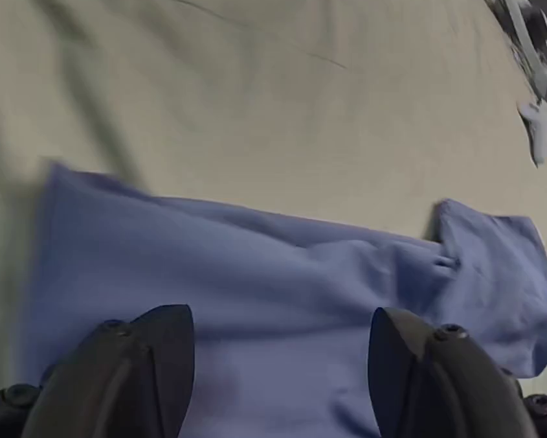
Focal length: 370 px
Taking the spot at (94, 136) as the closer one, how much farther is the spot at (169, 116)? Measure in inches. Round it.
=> roughly 1 inch
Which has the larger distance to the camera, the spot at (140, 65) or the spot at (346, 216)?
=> the spot at (346, 216)
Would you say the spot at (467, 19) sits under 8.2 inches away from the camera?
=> no
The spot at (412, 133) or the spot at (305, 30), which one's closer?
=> the spot at (305, 30)
